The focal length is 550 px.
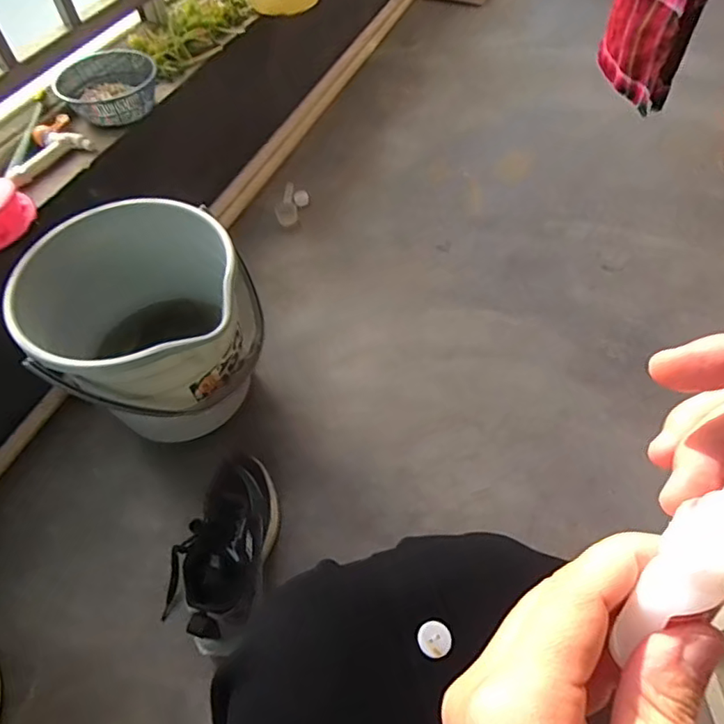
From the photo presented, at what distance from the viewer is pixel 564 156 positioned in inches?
49.15

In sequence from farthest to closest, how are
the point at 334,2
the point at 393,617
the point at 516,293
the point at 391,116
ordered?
1. the point at 334,2
2. the point at 391,116
3. the point at 516,293
4. the point at 393,617

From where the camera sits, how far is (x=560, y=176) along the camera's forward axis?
122.2cm

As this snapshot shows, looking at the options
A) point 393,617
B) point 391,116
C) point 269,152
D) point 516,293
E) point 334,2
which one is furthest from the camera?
point 334,2

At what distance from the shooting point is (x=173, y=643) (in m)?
0.701

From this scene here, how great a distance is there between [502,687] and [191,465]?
2.742 feet

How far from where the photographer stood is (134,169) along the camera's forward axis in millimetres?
926

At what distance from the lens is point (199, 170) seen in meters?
1.040

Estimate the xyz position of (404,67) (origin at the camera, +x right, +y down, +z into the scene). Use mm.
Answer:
(111, -776, 1441)

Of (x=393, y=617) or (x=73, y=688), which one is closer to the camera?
(x=393, y=617)

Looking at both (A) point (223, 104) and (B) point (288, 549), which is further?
(A) point (223, 104)

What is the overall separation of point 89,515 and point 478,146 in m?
1.101

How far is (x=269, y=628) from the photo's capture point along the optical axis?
35.0 cm

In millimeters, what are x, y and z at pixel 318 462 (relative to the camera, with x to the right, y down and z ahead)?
(-67, 155, 844)

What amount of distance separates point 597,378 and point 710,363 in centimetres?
80.0

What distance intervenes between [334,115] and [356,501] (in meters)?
0.949

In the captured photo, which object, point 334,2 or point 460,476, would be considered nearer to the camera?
point 460,476

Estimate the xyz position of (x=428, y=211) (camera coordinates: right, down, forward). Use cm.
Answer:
(13.9, -31.4, 114.3)

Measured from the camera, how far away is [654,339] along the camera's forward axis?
0.970 m

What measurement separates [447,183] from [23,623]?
42.46 inches

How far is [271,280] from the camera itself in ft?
3.552

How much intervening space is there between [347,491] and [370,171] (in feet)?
2.413

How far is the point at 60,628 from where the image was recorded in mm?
715
